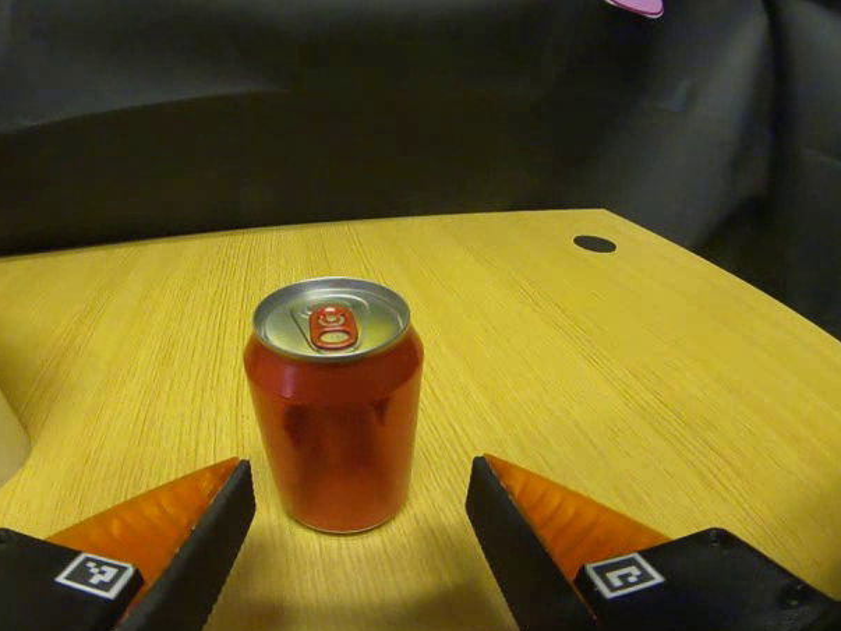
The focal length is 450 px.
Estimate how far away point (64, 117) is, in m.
0.347
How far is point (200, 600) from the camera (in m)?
0.080
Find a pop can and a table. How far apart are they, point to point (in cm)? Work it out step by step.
Pop can: pixel (332, 406), depth ≈ 12.5 cm
Table: pixel (667, 377), depth ≈ 24.5 cm
Offset in the image plane ≈ 21.1 cm
Depth offset = 24.5 − 12.5 = 12.0 cm
Total distance = √(offset in the image plane² + depth offset²) = √(21.1² + 12.0²) = 24.3 cm
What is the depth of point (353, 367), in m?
0.124
